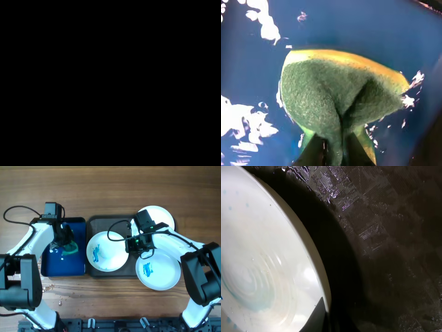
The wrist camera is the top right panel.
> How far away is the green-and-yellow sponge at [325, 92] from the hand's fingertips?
About 1.2 inches.
